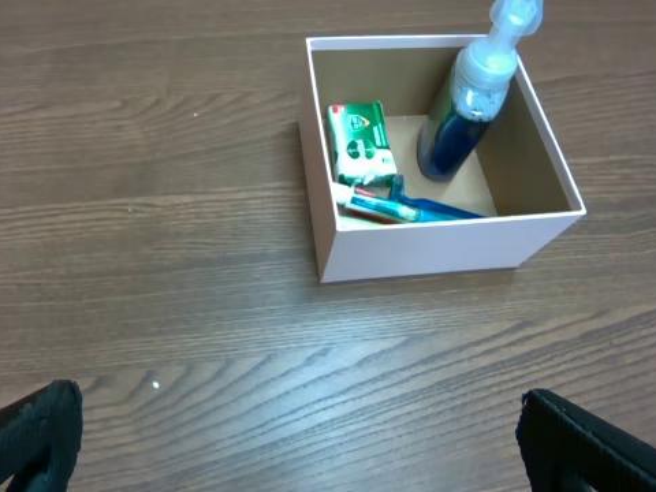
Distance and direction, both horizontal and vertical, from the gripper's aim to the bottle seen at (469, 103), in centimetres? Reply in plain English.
13.3 centimetres to the right and 1.9 centimetres up in the end effector's frame.
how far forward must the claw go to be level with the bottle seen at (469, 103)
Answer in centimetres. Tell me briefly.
Close to 30.4 centimetres.
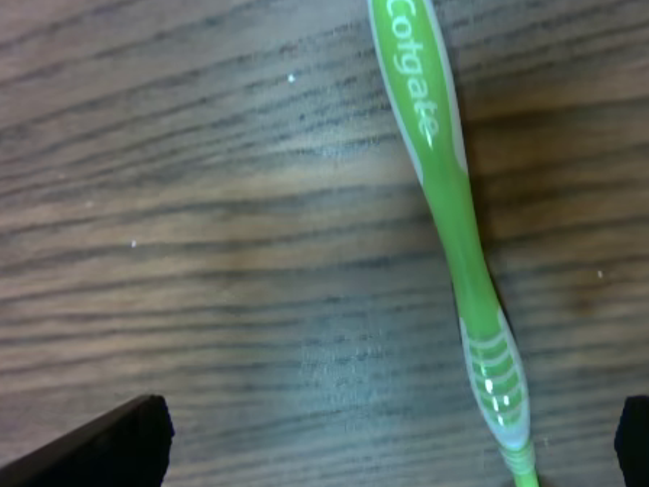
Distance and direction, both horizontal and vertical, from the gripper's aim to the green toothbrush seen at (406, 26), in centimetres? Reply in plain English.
0.4 centimetres to the right and 7.3 centimetres up in the end effector's frame.
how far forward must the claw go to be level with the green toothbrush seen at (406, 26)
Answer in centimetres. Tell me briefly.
Close to 2.8 centimetres.
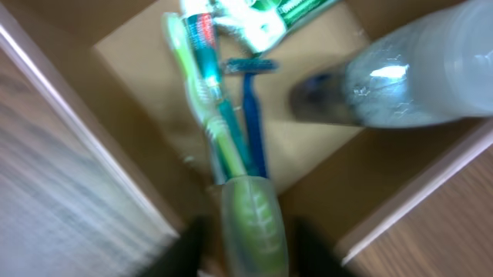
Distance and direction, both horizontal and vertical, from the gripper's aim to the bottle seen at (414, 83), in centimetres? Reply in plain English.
7.3 centimetres to the right and 4.8 centimetres up in the end effector's frame.
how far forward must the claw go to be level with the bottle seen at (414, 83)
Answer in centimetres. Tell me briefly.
Close to 3.5 centimetres.
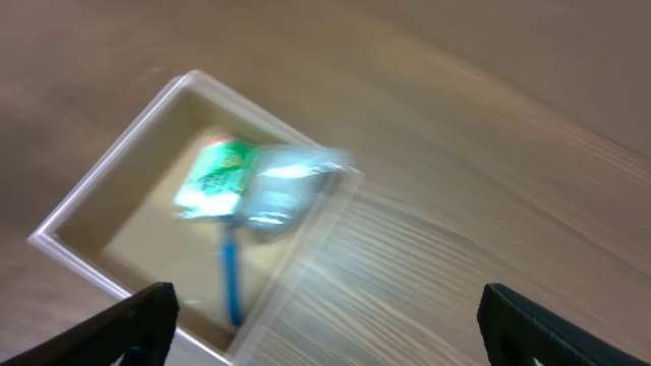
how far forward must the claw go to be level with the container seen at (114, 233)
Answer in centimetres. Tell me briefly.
Close to 22.6 centimetres.
